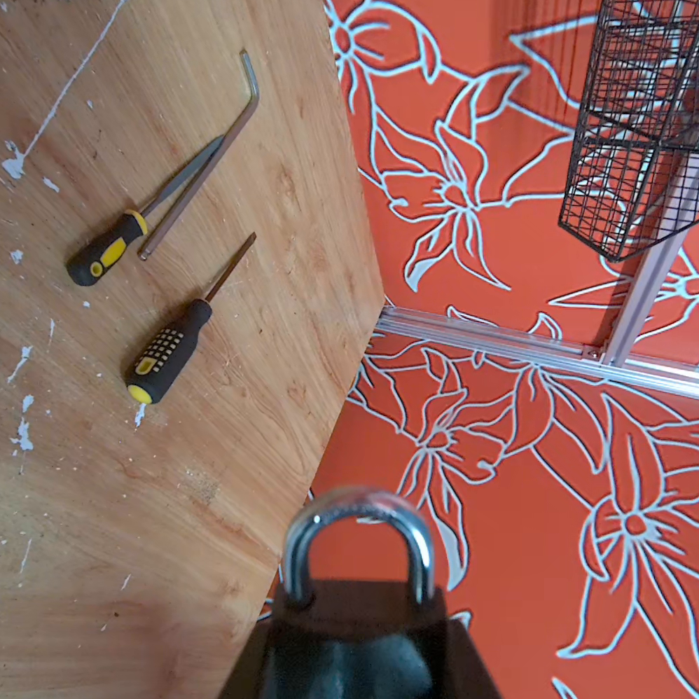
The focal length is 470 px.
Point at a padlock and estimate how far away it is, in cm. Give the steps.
Location: (358, 633)
Endpoints: (272, 611), (446, 624)
Span in pixels = sqrt((446 - 272)^2 + (624 - 611)^2) = 174 px
Real span ≈ 3.2 cm
Distance = focal length * real span / span in pixels = 470 * 3.2 / 174 = 8.6 cm
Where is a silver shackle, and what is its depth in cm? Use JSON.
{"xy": [354, 502], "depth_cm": 8.2}
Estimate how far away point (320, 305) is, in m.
0.620
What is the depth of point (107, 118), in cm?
29.3
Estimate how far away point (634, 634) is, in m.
0.610
